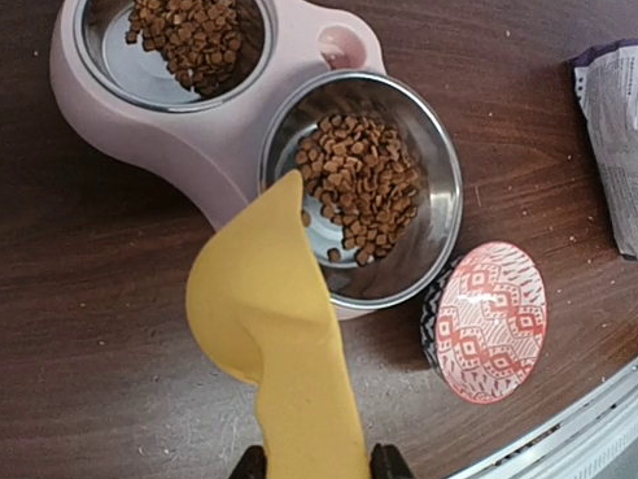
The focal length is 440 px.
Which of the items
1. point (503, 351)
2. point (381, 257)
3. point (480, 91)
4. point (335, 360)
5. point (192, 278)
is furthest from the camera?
point (480, 91)

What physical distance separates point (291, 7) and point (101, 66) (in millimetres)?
121

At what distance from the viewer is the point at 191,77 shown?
252 mm

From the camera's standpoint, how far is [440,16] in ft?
1.192

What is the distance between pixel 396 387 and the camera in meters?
0.320

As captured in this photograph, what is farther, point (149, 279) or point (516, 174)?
point (516, 174)

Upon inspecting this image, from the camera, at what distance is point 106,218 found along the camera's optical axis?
246 mm

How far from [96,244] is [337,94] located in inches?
6.80

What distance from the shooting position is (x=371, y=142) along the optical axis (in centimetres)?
27.7

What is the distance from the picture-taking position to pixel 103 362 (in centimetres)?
24.0

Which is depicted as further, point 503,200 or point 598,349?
point 598,349

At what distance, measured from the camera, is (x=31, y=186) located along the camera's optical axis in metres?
0.228

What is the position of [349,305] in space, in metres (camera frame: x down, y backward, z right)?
(0.037, -0.240, 0.017)

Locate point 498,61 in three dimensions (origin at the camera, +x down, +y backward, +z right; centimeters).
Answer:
(-17.9, -39.0, 18.1)

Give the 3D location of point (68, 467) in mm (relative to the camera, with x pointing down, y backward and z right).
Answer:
(147, -223, -162)

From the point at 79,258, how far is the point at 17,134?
91 mm

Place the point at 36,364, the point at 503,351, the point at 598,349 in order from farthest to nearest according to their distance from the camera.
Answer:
the point at 598,349
the point at 503,351
the point at 36,364

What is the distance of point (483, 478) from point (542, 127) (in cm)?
35.8

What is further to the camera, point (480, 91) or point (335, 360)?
point (480, 91)

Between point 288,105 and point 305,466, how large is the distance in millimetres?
186

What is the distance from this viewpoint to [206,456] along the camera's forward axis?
0.261m

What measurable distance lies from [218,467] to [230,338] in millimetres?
193

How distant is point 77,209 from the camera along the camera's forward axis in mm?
239
